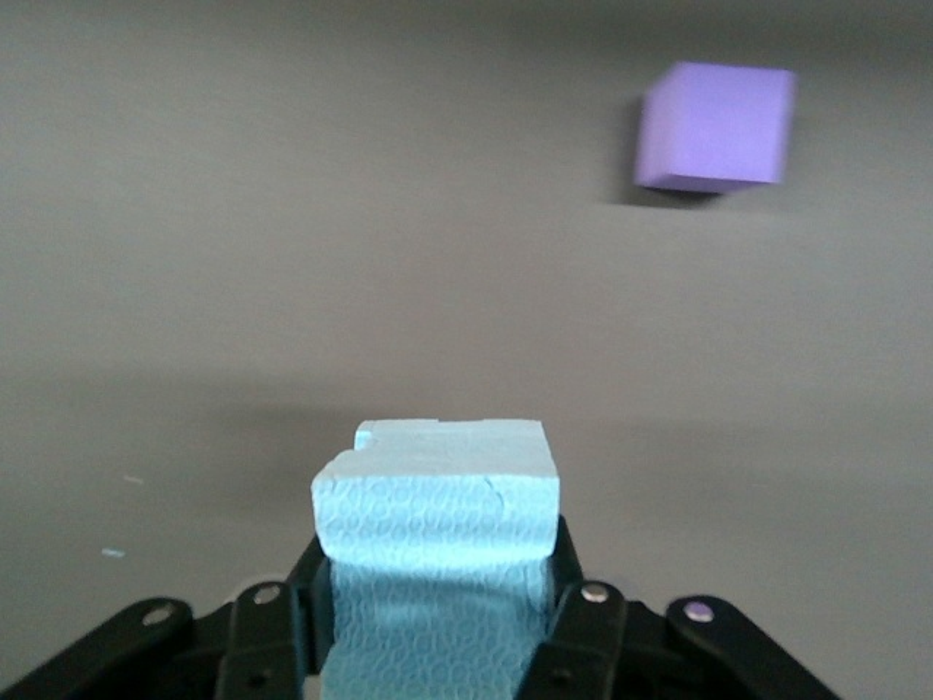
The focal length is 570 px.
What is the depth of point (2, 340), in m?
0.389
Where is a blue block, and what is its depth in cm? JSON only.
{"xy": [439, 560], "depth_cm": 13.5}
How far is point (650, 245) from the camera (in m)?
0.377
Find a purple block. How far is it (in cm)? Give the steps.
Location: (715, 127)
Endpoints: (640, 123), (787, 134)
Apparent size = sqrt((787 - 640)^2 + (134 - 123)^2) = 147 px
Actual size ≈ 8.5 cm
Depth = focal length * actual size / apparent size = 570 * 8.5 / 147 = 33.0 cm
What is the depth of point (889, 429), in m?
0.398
